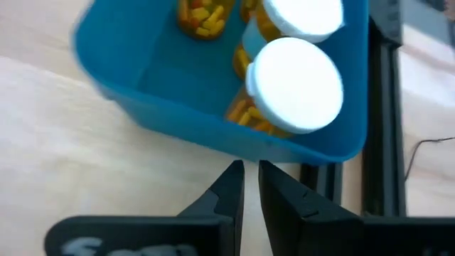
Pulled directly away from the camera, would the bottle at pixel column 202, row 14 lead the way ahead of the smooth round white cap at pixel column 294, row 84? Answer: yes
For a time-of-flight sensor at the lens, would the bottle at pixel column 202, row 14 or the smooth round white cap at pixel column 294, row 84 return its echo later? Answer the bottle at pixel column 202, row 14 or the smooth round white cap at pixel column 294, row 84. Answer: the bottle
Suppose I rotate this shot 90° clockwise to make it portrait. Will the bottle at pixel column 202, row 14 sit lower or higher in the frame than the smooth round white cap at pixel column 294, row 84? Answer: higher
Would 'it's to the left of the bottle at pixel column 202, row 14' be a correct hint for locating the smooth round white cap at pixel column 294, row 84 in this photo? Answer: no
